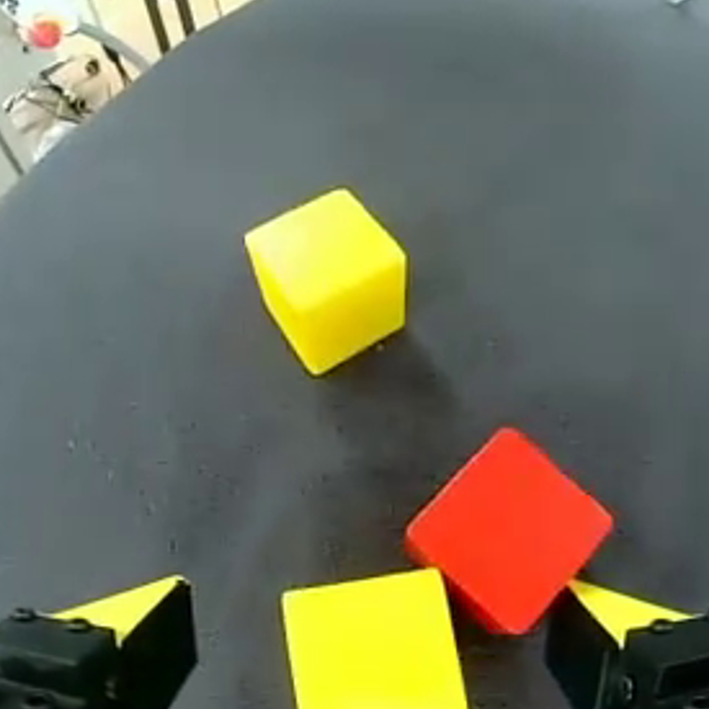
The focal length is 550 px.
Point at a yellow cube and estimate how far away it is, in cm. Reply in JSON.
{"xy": [331, 269], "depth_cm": 12.1}
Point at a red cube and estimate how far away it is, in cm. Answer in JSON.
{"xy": [509, 529], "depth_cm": 9.5}
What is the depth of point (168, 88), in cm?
21.1
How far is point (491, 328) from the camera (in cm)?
14.7
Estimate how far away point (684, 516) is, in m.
0.122
